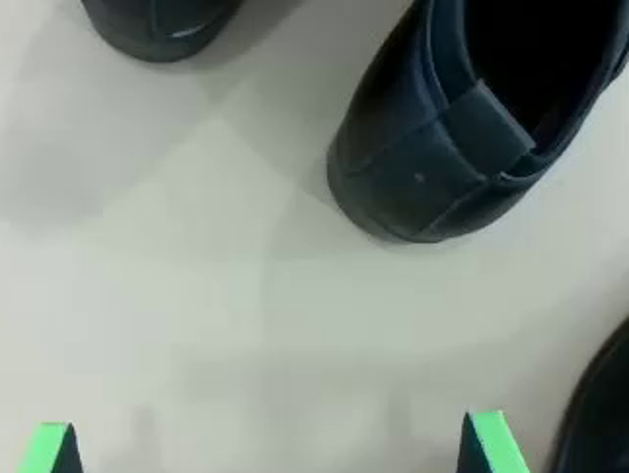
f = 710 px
- viewer distance to the surface at (x=53, y=302): 0.25 meters
- the surface at (x=583, y=413) camera distance: 0.28 meters
- distance from camera to the surface at (x=460, y=341): 0.28 meters
